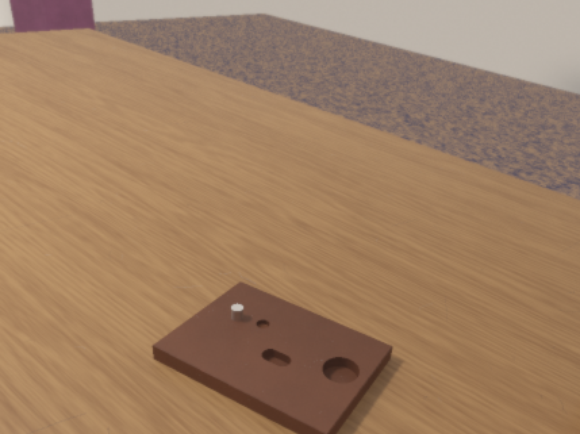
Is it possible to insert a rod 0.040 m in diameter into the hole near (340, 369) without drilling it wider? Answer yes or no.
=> No.
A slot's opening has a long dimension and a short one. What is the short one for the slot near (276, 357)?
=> 0.009 m.
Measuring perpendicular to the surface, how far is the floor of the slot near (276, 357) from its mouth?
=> 0.005 m.
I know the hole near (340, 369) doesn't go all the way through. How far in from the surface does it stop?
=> 0.007 m.
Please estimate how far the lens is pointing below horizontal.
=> 28°.
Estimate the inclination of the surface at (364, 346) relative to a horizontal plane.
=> 0°.
